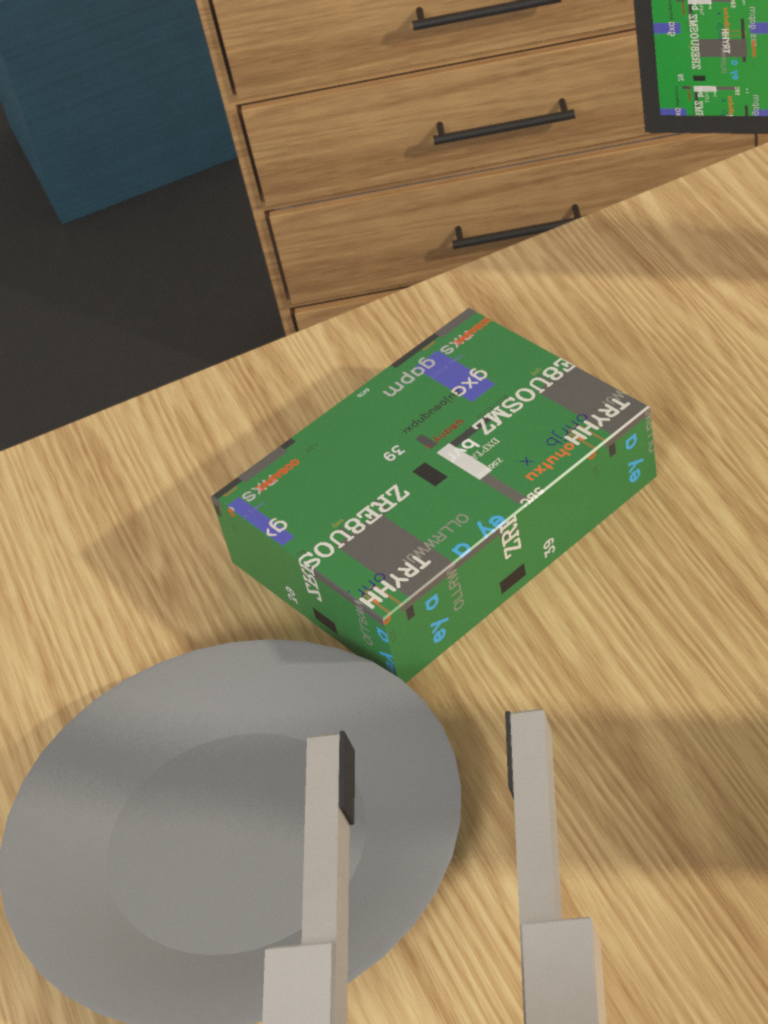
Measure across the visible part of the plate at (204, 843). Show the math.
Real size ≈ 20.4 cm
Endpoints: (12, 929), (446, 737)
Size in the image = sqrt((446 - 12)^2 + (929 - 737)^2) = 475 px
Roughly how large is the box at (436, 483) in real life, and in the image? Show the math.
Real size ≈ 18.6 cm
Endpoints: (290, 604), (577, 368)
Size in the image = sqrt((577 - 290)^2 + (604 - 368)^2) = 372 px
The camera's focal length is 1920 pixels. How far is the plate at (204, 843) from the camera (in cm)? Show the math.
Depth = focal length * real size / size in the image = 1920 * 20.4 / 475 = 82.5 cm
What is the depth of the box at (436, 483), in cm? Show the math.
Depth = focal length * real size / size in the image = 1920 * 18.6 / 372 = 96.0 cm
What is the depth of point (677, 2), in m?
0.936
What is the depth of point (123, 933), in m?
0.823
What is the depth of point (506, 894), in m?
0.811
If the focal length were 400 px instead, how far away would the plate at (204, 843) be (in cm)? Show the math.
Depth = focal length * real size / size in the image = 400 * 20.4 / 475 = 17.2 cm
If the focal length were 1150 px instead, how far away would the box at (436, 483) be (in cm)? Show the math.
Depth = focal length * real size / size in the image = 1150 * 18.6 / 372 = 57.5 cm
